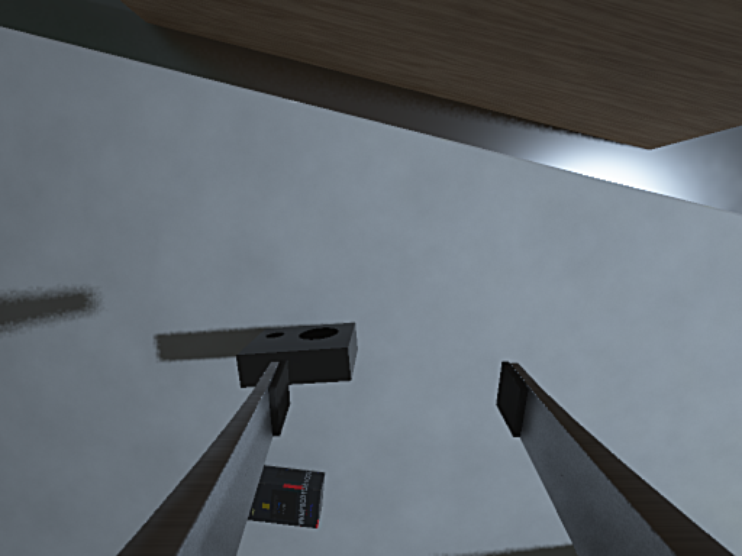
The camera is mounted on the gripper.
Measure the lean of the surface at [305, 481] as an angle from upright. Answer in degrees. 2
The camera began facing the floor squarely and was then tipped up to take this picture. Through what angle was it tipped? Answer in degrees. 9
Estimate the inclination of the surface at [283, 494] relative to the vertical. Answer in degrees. 89
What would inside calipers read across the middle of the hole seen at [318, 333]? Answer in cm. 3.2
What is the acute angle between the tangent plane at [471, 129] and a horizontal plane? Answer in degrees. 0
